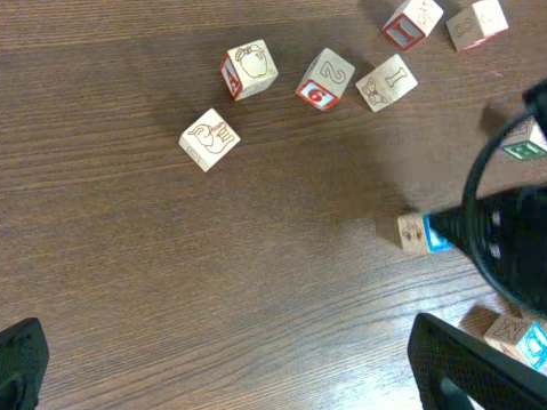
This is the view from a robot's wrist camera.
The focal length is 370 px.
gripper pushed 10 cm where it points... still short of the green-marked block at 528,146? Answer yes or no.
Yes
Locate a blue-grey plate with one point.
Not in this picture
